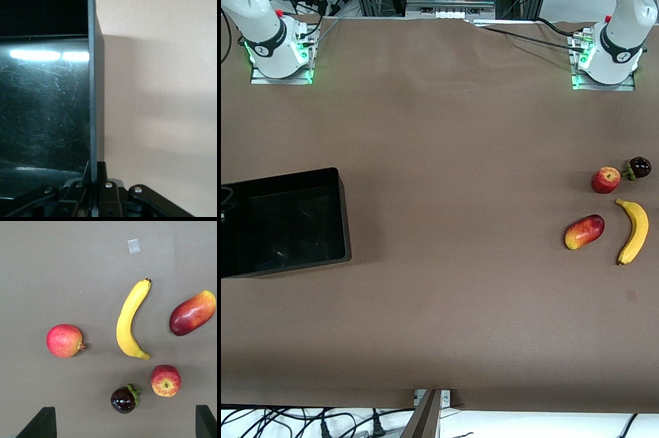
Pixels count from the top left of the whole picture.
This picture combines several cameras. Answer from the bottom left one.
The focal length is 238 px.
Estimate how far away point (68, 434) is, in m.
0.61
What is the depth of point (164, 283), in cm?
55.0
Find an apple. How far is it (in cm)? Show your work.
Pixel: (165, 381)
Edge pixels: (166, 365), (166, 396)
Apparent span = 396 - 365 = 31 px
True span ≈ 6.8 cm
Distance from the camera = focal length × true span / apparent span = 238 × 6.8 / 31 = 52.2 cm
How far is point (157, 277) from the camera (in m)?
0.55
